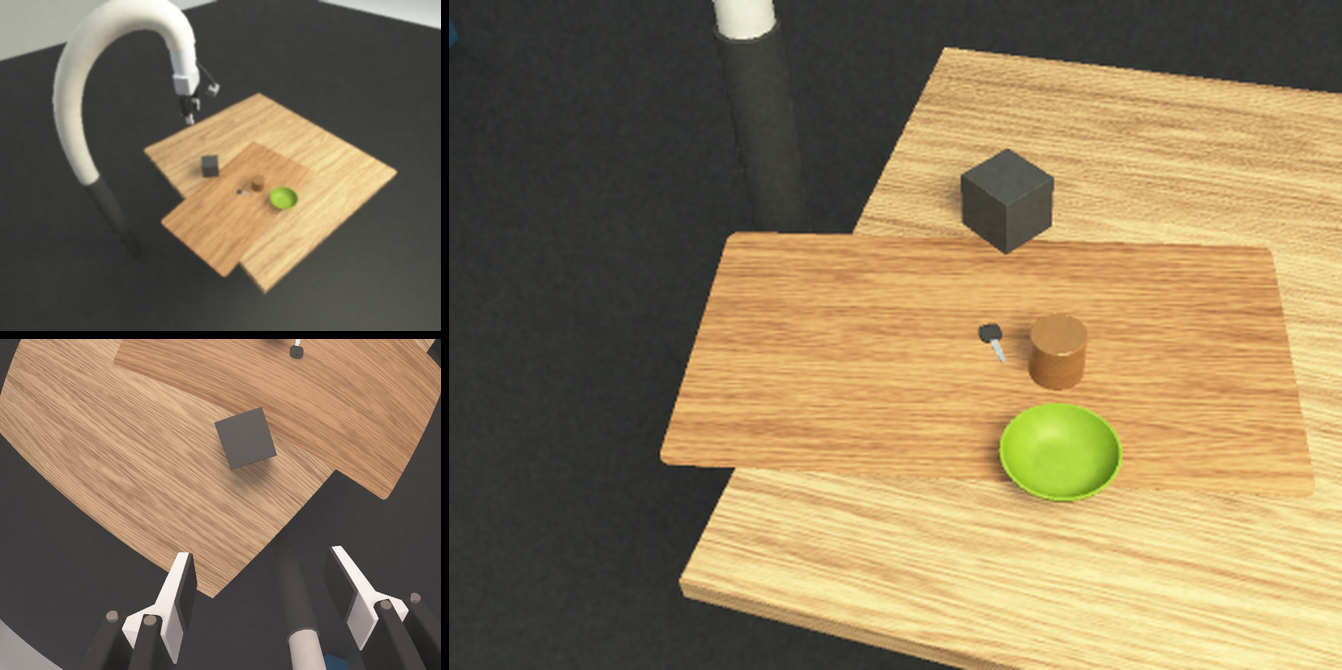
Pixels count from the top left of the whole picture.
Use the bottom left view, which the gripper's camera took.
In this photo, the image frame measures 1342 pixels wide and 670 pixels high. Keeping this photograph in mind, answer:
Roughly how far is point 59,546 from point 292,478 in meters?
1.707

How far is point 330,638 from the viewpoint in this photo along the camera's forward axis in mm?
1531

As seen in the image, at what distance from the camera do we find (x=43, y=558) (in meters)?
1.503

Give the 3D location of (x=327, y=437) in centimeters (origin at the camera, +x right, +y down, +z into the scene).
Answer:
(17.9, -11.4, 35.3)

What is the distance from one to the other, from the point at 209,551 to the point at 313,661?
0.344 metres

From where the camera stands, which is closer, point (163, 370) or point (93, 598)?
point (163, 370)

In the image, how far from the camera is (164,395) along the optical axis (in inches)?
13.99

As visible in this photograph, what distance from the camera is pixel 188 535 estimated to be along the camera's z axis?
45.0 cm

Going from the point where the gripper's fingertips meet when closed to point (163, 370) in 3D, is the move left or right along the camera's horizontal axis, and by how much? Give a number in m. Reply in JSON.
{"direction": "left", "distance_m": 0.120}

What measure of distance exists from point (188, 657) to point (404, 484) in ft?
6.887

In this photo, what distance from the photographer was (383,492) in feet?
1.234

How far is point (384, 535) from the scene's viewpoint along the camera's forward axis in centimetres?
114.7

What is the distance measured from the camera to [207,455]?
1.274ft

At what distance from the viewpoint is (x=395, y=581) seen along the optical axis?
4.172 feet

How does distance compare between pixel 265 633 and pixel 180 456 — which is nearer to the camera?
pixel 180 456

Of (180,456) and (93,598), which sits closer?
(180,456)

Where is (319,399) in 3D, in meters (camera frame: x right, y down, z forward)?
(0.159, -0.173, 0.331)

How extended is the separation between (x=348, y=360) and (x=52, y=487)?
1617 millimetres

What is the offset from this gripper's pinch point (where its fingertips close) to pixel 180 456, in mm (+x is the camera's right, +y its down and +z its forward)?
(-89, -114, 279)

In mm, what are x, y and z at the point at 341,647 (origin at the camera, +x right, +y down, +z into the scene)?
(1020, 1258, 1582)

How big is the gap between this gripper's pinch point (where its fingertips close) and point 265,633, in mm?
1724

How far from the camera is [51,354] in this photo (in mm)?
331

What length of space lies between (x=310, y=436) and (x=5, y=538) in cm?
248.3

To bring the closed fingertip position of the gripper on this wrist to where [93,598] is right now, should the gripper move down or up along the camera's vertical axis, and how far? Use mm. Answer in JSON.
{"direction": "down", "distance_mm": 711}

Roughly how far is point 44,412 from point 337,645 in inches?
90.12
